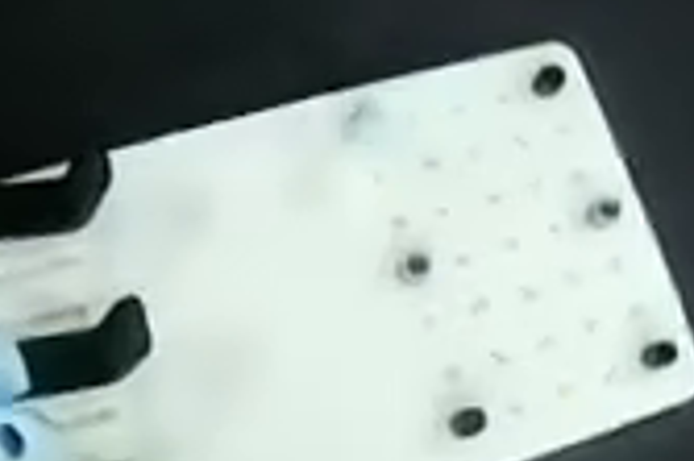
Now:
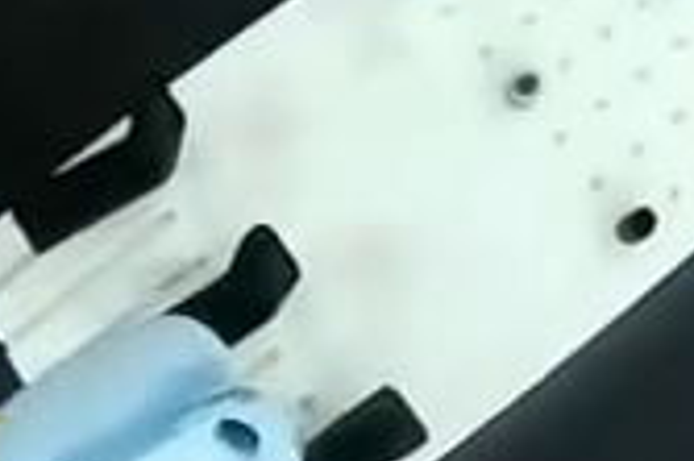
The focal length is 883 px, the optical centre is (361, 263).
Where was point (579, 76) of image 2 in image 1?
[470, 275]
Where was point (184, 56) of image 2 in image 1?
[137, 128]
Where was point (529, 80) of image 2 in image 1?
[423, 263]
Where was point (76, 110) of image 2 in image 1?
[27, 137]
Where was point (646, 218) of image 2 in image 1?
[478, 418]
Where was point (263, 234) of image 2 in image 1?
[133, 305]
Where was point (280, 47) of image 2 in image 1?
[222, 154]
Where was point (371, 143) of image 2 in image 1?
[264, 266]
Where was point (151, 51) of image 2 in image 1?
[108, 113]
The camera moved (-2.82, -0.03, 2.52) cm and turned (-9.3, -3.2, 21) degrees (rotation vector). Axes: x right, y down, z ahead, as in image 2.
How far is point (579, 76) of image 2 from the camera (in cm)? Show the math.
In image 1: (470, 275)
Lens distortion: too large to triangulate
Depth by eye: about 29.8 cm
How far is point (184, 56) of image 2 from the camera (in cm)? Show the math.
In image 1: (137, 128)
Lens distortion: too large to triangulate
Depth by eye: about 31.0 cm
